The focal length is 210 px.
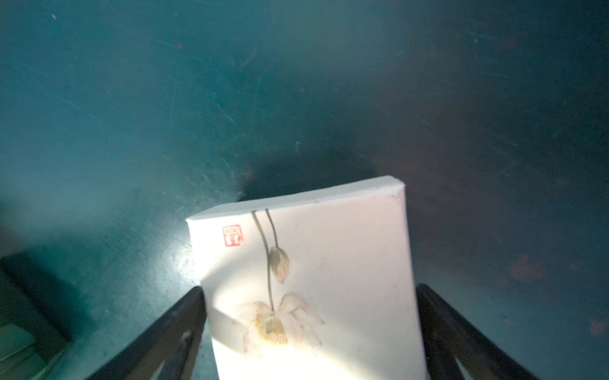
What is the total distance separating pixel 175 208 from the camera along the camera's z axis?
0.421 feet

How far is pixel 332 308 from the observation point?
0.073 metres

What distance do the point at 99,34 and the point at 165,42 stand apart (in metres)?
0.044

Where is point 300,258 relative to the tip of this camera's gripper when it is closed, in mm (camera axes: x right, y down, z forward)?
(-6, -27, -21)

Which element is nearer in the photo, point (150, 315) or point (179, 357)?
point (179, 357)

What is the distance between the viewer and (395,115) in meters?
0.105

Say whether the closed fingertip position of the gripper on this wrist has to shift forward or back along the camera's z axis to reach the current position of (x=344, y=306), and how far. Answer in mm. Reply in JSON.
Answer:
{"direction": "back", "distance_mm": 21}

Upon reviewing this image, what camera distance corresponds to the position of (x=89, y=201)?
0.137 metres

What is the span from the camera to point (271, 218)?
0.073 meters

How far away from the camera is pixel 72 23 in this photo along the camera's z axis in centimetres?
12.7

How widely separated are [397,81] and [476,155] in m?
0.049

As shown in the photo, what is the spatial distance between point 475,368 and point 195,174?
0.140m

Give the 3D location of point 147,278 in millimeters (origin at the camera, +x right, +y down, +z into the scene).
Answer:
(-100, 56, 136)

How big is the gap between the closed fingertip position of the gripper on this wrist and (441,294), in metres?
0.068

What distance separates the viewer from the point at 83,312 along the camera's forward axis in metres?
0.147

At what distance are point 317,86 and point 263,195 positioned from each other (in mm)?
61

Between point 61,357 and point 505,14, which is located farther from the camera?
point 61,357

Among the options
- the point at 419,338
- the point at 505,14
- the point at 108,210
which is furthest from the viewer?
the point at 108,210

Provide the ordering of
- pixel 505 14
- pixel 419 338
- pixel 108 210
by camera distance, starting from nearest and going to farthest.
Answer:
pixel 419 338
pixel 505 14
pixel 108 210

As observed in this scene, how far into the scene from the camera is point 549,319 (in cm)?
10.3

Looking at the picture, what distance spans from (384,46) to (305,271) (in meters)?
0.102

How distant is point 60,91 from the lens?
0.133m

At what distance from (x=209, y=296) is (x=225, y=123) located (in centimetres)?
8.1

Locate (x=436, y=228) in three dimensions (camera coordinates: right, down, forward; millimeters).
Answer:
(67, 21, 107)

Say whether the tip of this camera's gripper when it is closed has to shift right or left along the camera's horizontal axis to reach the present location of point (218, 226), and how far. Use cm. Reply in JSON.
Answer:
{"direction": "left", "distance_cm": 3.6}

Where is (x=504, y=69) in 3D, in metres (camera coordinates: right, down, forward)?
(0.091, -0.048, 0.096)

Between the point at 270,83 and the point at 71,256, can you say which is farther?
the point at 71,256
